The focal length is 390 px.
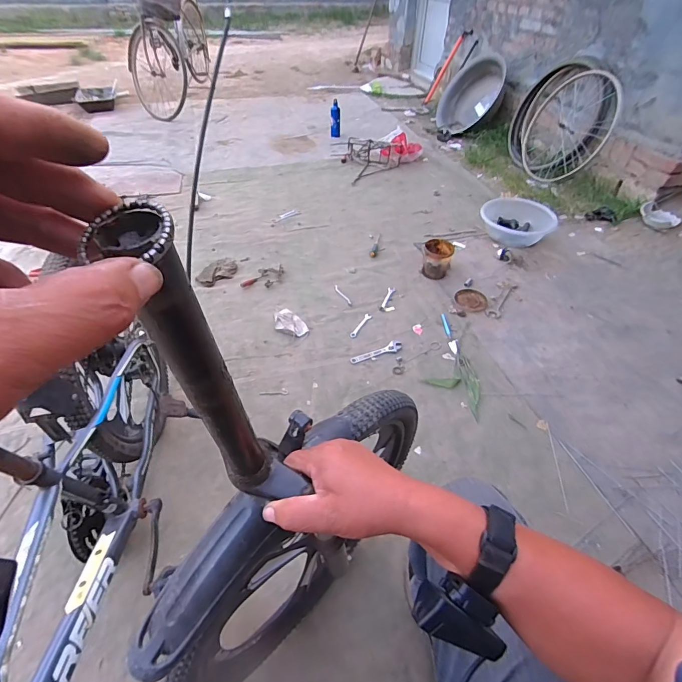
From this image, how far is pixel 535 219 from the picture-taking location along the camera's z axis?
1.902 m

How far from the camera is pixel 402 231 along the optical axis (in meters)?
1.902

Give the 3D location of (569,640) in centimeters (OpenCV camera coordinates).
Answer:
(16.4, 21.4, 27.6)

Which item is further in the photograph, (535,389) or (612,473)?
(535,389)

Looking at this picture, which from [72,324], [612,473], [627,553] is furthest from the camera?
[612,473]

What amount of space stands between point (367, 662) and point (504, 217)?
1.958 metres

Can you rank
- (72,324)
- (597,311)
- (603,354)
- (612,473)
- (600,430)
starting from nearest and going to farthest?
(72,324) < (612,473) < (600,430) < (603,354) < (597,311)

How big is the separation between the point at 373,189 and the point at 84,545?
6.898ft

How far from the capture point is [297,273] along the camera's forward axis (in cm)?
166.2

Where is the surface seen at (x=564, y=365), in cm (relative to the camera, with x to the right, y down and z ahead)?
(74.6, 8.3, 128.5)

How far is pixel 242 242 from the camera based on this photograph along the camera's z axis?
1809mm

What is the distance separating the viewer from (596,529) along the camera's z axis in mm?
907

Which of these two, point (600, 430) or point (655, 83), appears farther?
point (655, 83)

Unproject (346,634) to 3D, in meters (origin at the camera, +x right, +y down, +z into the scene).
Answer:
(0.012, 0.592, 0.777)

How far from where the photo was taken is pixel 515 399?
3.901ft

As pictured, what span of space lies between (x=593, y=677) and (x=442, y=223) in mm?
2119

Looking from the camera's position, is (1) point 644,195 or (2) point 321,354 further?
(1) point 644,195

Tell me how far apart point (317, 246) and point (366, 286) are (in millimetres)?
382

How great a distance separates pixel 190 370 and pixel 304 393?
99.6cm

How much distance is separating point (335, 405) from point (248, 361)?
0.352 meters

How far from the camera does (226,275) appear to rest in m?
1.619

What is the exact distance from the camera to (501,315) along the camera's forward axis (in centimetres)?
150.8

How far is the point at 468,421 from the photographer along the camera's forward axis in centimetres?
113.1
